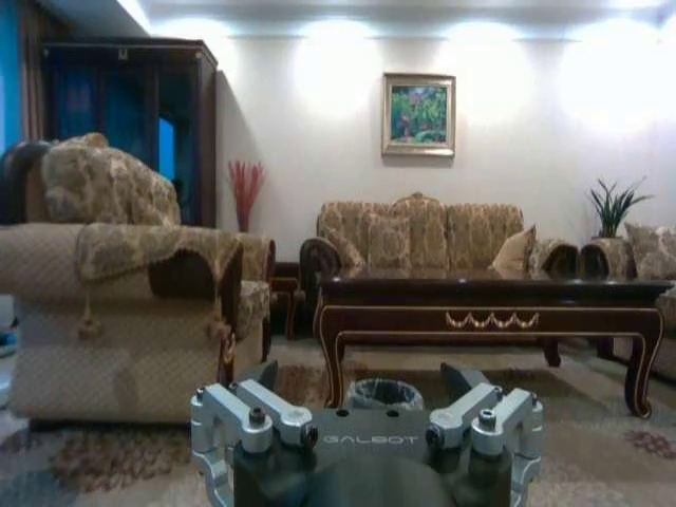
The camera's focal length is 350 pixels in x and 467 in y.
how about the point at (603, 182), is it farther than 8m from the camera

no

how about the point at (393, 52), is it farther than 2m from the camera

yes

how about the point at (616, 229), is it farther than 8m from the camera

no

how about the point at (525, 30), is it farther than 1.6m from the camera

yes

how about the point at (320, 216), is it farther than 5.6m from the camera

no

